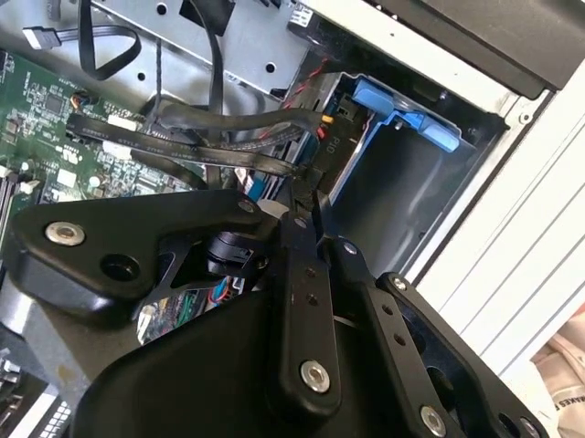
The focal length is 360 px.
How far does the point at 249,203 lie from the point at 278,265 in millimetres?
26

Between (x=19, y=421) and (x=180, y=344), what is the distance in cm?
36.7

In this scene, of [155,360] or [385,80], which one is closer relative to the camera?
[155,360]

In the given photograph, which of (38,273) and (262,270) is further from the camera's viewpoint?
(262,270)

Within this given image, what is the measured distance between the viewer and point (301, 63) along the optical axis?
0.193 m

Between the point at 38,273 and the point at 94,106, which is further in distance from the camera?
the point at 94,106

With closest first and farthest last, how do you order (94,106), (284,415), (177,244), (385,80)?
(284,415), (177,244), (385,80), (94,106)

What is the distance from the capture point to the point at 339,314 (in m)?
0.103

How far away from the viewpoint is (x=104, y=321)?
0.067 m

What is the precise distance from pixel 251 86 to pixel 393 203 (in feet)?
0.343

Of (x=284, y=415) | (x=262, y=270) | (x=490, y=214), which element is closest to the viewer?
(x=284, y=415)

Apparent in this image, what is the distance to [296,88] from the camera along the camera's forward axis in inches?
7.82

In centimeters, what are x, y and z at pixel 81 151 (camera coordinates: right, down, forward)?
(-16.5, -5.3, 28.3)

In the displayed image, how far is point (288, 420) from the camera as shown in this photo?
0.061 metres

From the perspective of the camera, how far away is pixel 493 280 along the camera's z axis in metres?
0.363

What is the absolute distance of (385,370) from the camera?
7.4cm

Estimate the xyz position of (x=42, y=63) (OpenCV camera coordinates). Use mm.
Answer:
(-184, -115, 264)

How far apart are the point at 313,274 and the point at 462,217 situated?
9.2cm

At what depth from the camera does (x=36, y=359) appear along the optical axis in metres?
0.070

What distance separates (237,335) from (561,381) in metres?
0.607

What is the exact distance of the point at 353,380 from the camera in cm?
7.5

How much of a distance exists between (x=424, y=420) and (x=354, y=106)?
0.121m

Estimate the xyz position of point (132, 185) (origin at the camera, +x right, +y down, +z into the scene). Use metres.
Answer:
(-0.130, -0.027, 0.294)
